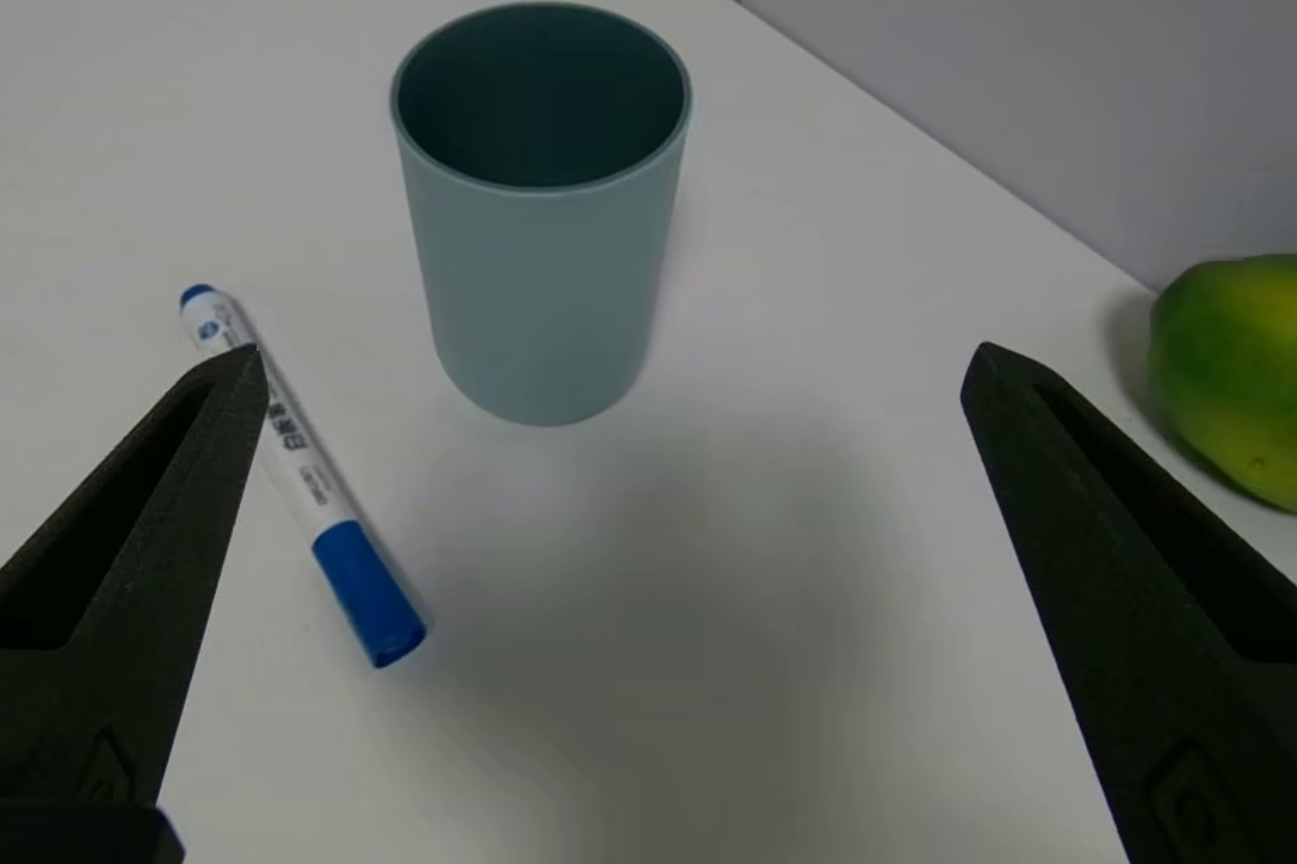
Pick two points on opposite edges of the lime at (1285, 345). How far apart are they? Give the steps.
Physical size ≈ 7.6 cm
Endpoints: (1285, 254), (1285, 512)
Apparent size = 512 - 254 = 258 px
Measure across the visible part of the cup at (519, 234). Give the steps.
Physical size ≈ 12.1 cm
Endpoints: (491, 413), (556, 3)
Apparent size = sqrt((556 - 491)^2 + (413 - 3)^2) = 415 px
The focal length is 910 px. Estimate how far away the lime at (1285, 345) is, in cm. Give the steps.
Depth = focal length * physical size / apparent size = 910 * 7.6 / 258 = 26.8 cm
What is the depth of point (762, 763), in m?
0.24
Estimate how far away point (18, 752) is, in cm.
6.5
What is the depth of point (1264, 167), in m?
0.28
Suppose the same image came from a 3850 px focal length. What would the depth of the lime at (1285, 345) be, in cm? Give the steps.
Depth = focal length * physical size / apparent size = 3850 * 7.6 / 258 = 113.4 cm
